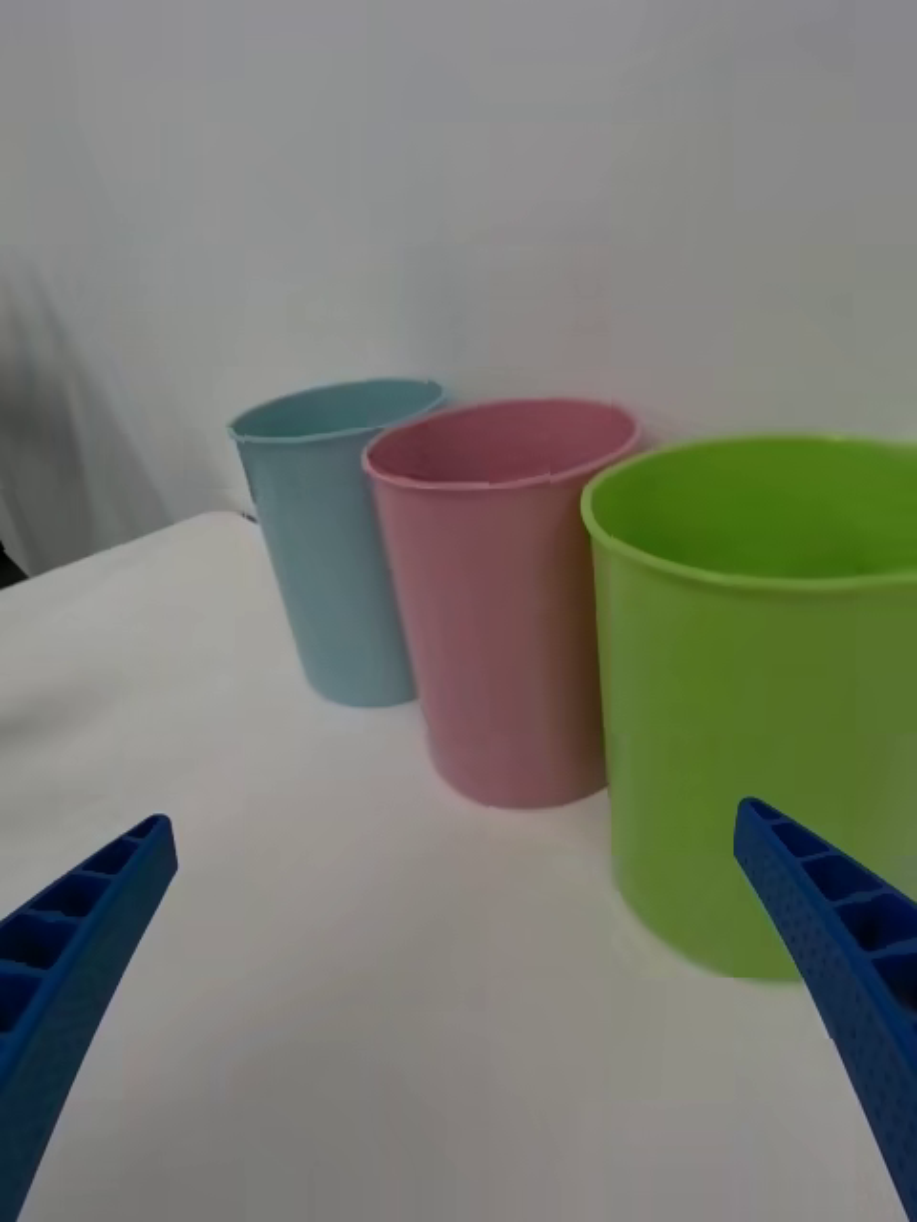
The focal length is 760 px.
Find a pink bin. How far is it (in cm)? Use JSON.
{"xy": [488, 548], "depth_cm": 38.1}
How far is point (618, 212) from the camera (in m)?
0.42
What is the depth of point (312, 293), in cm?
67.5
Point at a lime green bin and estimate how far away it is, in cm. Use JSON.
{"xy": [778, 621], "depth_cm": 25.8}
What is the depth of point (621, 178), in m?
0.41
